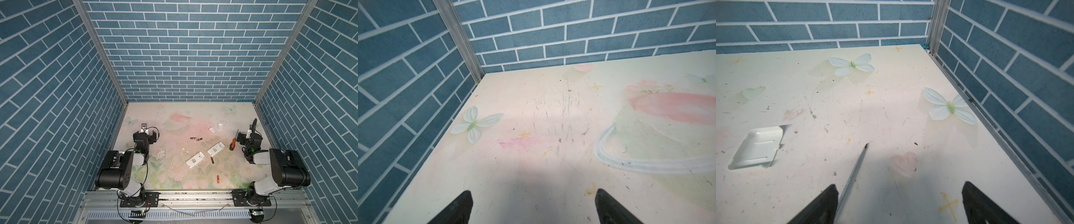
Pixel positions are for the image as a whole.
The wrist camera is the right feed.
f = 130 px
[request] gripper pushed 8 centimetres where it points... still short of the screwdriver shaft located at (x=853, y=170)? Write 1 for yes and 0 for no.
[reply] 0
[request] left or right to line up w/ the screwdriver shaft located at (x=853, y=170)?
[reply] Confirmed: left.
